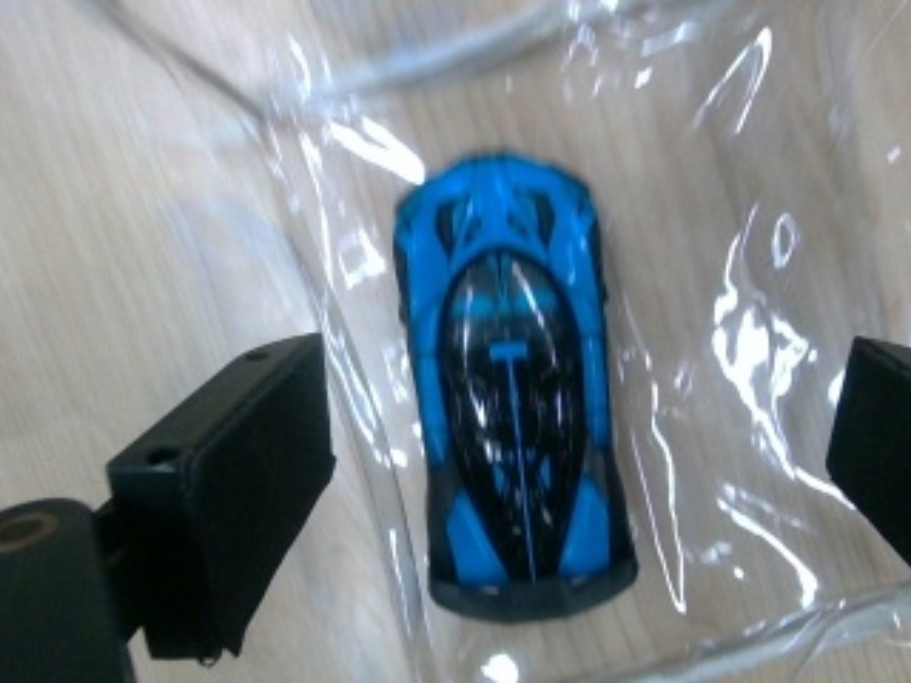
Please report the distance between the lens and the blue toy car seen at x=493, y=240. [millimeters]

Approximately 197 millimeters.

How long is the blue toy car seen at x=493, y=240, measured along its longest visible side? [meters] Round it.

close to 0.15 meters

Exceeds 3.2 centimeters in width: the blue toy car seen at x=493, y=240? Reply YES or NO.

YES

